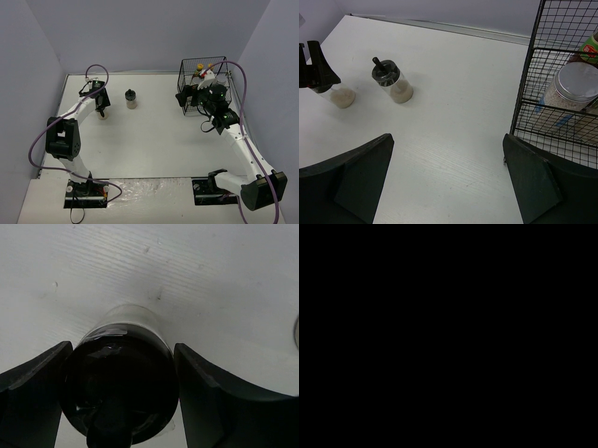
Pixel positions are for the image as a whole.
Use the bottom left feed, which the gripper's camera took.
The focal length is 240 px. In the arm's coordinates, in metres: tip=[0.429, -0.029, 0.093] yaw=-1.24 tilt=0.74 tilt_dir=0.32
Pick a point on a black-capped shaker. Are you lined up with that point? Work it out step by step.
Black-capped shaker: pixel (119, 389)
Spot straight below the gripper: (122, 347)
Gap right in the image ≈ 0.001 m
Gap up in the image ≈ -0.008 m
Image right, in the arm's axes = (cos(yaw), sin(yaw)) = (cos(-1.24), sin(-1.24)) = (0.325, -0.946)
Image up, in the arm's axes = (-sin(yaw), cos(yaw)) = (0.946, 0.325)
Move = gap right * image right + gap up * image up = 0.001 * (0.325, -0.946) + (-0.008) * (0.946, 0.325) = (-0.007, -0.004) m
New position = tip + move = (0.429, -0.029) + (-0.007, -0.004) = (0.422, -0.033) m
Length of the move = sqrt((-0.007)^2 + (-0.004)^2) = 0.008 m
Lined up (within 0.02 m)? 0.008 < 0.02, so yes
